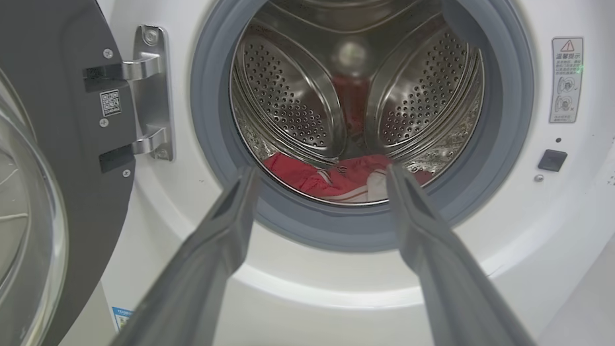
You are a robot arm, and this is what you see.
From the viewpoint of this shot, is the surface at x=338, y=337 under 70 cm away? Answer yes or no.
Yes
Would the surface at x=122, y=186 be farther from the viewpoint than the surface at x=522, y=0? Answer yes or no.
Yes
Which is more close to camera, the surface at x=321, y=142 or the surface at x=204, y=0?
The surface at x=204, y=0
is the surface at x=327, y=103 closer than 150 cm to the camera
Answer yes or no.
Yes
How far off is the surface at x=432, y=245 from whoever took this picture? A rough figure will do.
7 cm
